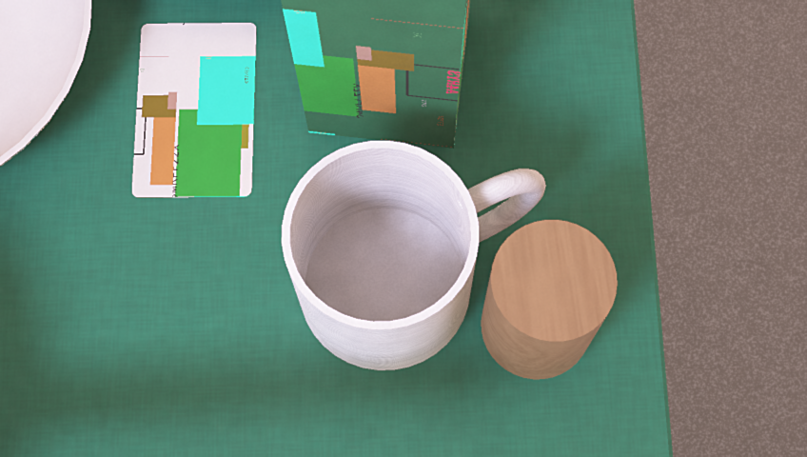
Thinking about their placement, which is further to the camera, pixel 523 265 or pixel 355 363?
pixel 355 363

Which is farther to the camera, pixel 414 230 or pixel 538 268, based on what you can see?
pixel 414 230

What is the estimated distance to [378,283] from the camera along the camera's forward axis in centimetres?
57.5

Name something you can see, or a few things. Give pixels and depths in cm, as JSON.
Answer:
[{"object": "cylinder", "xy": [546, 298], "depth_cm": 49.8}, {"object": "card", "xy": [195, 110], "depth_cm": 60.3}]

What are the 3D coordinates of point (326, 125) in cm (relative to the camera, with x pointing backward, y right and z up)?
(-58.8, -3.4, 4.6)

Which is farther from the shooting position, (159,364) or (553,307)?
(159,364)

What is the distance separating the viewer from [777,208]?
148.5 cm

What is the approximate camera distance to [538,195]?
1.773 feet

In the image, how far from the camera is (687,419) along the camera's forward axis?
1415 millimetres

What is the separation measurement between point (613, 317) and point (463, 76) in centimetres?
13.1

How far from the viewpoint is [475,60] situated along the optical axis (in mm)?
611

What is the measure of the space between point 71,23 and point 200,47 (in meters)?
0.059

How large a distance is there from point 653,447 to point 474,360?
3.32 inches

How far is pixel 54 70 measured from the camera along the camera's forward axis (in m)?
0.592

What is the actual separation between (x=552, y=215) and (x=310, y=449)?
14.9 centimetres

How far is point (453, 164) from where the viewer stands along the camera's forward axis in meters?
0.596

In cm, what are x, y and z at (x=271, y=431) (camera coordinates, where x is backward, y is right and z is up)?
(-56.0, -5.6, -8.7)

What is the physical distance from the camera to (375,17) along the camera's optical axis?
0.479 meters
